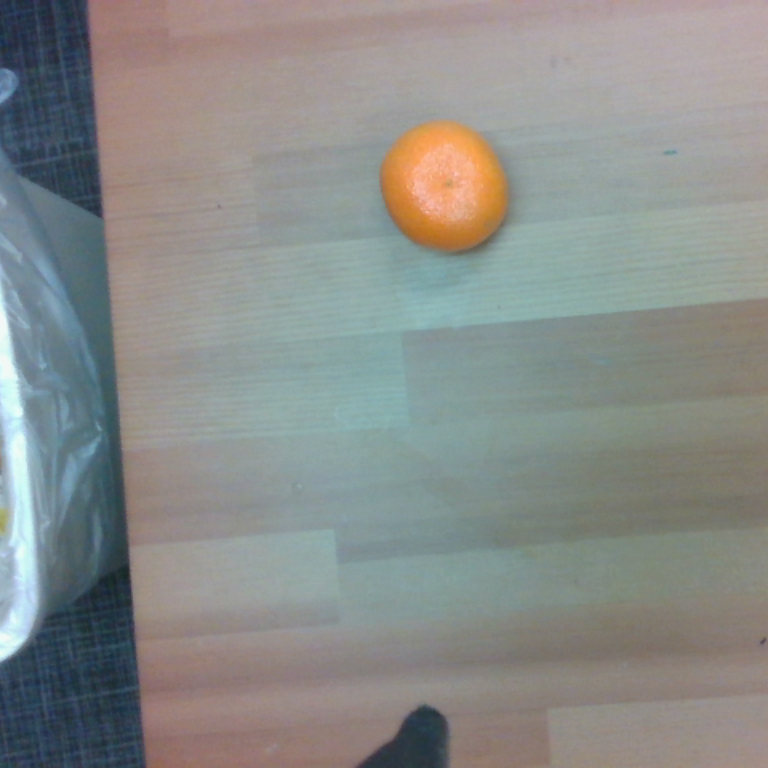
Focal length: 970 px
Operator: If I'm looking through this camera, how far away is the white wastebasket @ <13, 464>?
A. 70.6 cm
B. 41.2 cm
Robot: B
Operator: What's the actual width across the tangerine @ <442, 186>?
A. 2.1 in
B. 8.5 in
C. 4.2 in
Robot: A
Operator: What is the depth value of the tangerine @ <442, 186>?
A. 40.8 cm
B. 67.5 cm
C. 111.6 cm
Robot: A
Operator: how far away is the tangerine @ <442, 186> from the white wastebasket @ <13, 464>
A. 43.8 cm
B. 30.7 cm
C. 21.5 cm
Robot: C
